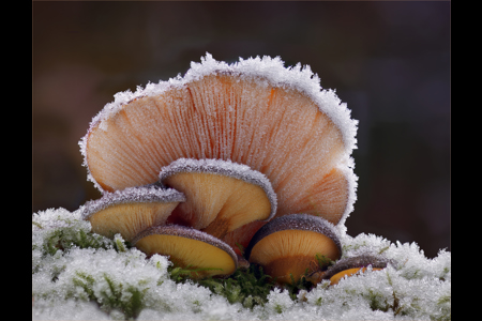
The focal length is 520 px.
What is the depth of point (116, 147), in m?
0.122
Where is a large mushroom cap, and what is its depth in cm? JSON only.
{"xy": [232, 133], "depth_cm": 12.0}
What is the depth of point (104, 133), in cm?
12.1
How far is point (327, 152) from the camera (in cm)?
12.3
